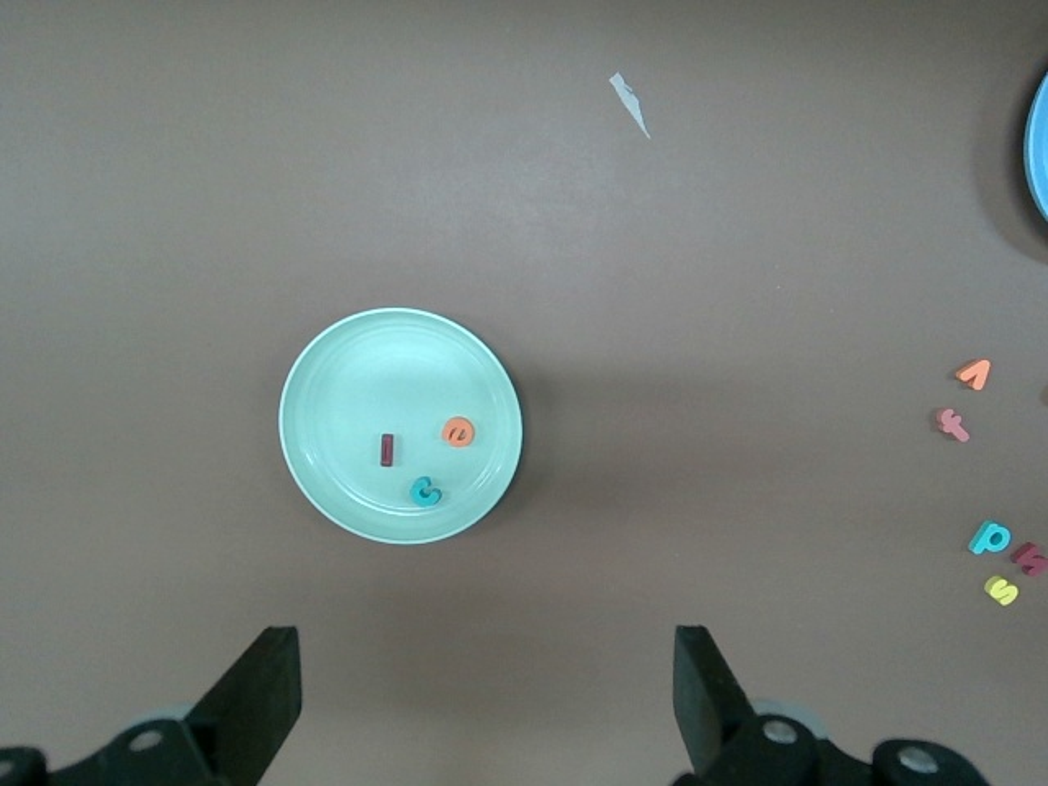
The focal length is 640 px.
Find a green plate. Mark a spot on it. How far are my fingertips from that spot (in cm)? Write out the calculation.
Where the fingertips would meet: at (489, 640), depth ≈ 16.4 cm
Green plate: at (398, 372), depth ≈ 52.6 cm
Forward = object depth - fingertip depth = 52.6 - 16.4 = 36.2 cm
Right of the fingertips ≈ -9.7 cm
Down from the fingertips ≈ -8.5 cm
Distance = √(forward² + right² + down²) = √(36.2² + (-9.7)² + (-8.5)²) = 38.4 cm
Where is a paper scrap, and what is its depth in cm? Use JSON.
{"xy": [627, 97], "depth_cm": 48.8}
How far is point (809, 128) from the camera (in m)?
0.490
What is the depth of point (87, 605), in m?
0.574
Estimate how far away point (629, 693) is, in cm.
58.6
